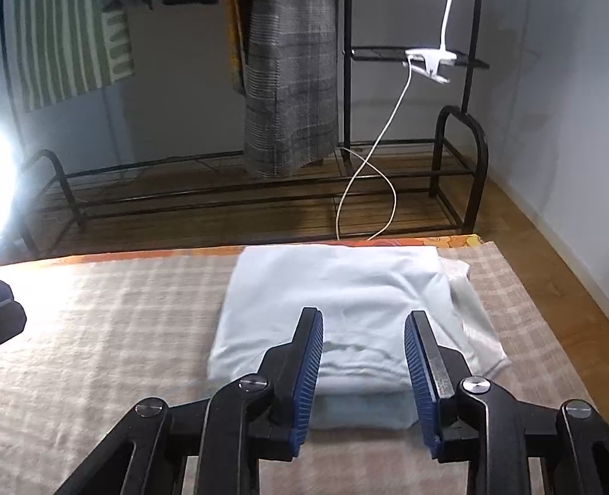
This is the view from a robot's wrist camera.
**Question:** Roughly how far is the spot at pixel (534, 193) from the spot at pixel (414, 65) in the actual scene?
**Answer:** 77.8 cm.

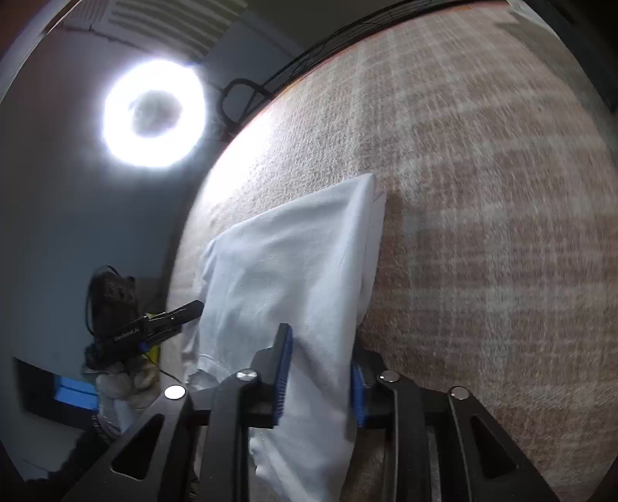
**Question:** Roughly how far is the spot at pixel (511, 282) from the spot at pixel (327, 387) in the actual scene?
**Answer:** 9.4 cm.

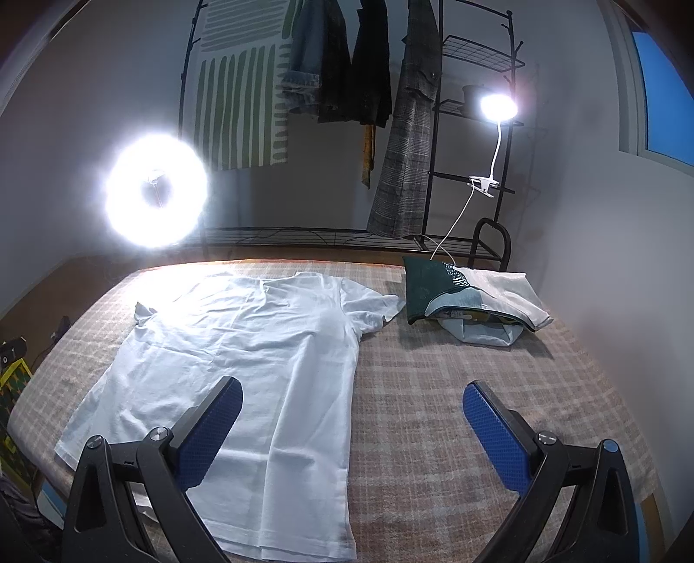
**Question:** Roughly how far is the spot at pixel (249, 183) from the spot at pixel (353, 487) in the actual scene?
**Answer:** 167.5 cm.

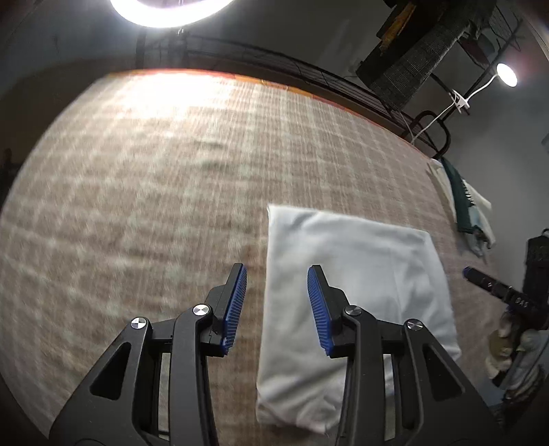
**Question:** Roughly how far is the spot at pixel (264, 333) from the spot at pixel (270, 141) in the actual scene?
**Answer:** 22.0 cm.

